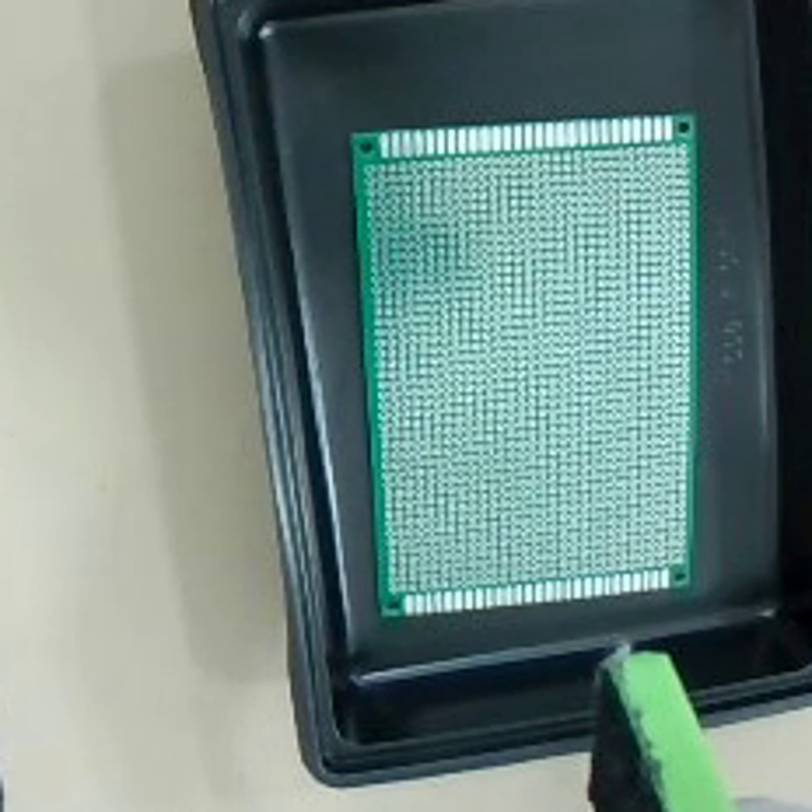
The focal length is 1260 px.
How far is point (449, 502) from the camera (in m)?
0.300
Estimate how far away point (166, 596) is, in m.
0.308
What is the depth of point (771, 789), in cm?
32.8
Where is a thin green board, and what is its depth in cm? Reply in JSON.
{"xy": [523, 246], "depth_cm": 28.4}
